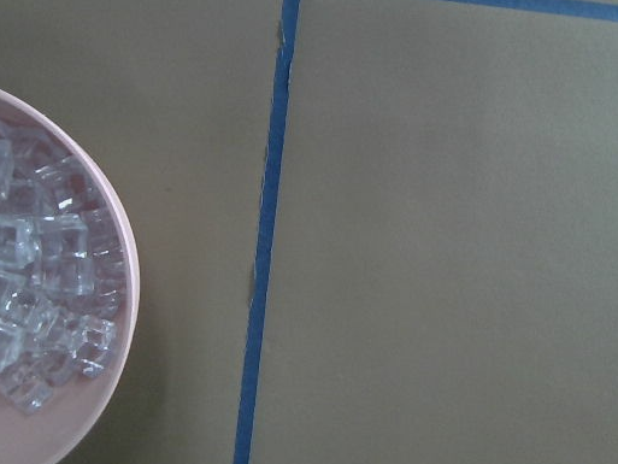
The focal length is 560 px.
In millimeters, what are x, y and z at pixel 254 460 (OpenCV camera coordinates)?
(-35, 146, 361)

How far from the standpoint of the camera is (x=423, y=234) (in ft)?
1.154

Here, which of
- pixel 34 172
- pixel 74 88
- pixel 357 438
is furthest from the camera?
pixel 357 438

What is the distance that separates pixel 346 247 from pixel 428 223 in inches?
2.12

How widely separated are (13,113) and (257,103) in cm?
13.7

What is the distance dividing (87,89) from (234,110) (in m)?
0.090

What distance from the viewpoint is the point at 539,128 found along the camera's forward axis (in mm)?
347

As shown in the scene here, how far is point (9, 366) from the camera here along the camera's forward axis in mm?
299

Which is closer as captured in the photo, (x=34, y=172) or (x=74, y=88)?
(x=34, y=172)

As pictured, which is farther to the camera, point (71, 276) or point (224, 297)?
point (224, 297)

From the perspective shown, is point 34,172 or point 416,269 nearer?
point 34,172

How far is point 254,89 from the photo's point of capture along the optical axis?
1.115 ft

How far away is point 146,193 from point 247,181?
0.206ft

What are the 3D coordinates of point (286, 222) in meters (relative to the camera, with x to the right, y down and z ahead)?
(-0.014, -0.006, 0.348)

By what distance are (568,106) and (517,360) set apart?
0.164 meters

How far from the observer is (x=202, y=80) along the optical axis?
0.338m

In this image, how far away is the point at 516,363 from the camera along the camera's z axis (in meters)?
0.361

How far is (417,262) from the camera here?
0.353 meters

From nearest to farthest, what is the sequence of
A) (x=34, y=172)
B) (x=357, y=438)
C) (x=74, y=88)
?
(x=34, y=172) → (x=74, y=88) → (x=357, y=438)

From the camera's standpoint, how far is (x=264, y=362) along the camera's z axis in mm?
356

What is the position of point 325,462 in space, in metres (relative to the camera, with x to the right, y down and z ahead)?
(0.011, 0.147, 0.363)

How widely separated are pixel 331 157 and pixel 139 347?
170 millimetres

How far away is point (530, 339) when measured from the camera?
1.181ft
